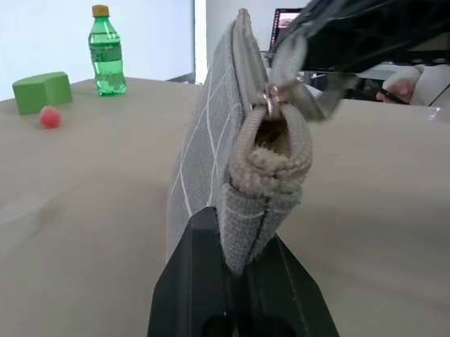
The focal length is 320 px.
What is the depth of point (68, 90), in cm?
63.0
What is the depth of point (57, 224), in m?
0.25
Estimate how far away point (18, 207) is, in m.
0.28
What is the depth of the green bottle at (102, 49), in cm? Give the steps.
True size ≈ 6.1 cm
Opposite edges: (90, 52), (121, 47)
Apparent size = √((121 − 90)² + (52 − 47)²) = 31 px
Depth = focal length × true size / apparent size = 320 × 6.1 / 31 = 63.0 cm
